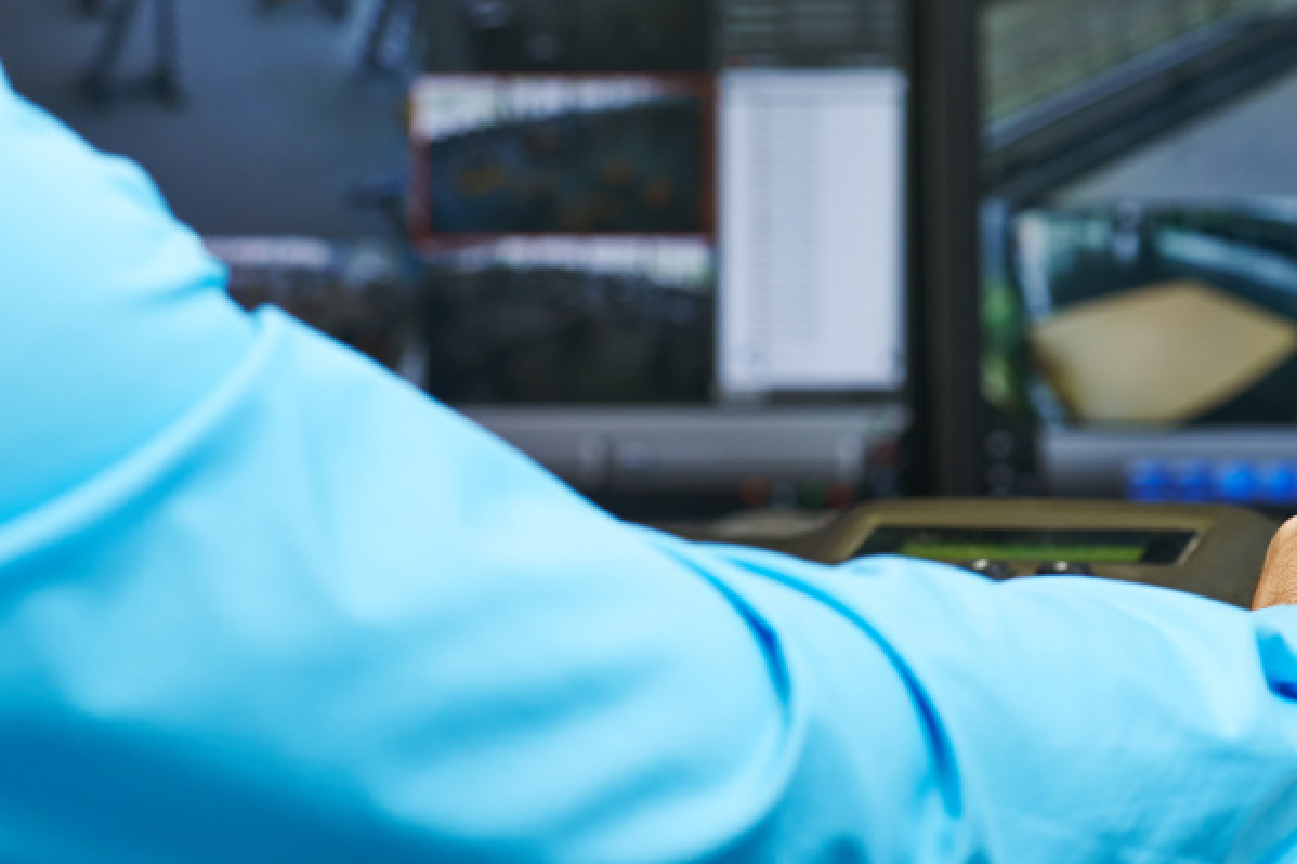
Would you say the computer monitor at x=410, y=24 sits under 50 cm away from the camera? No
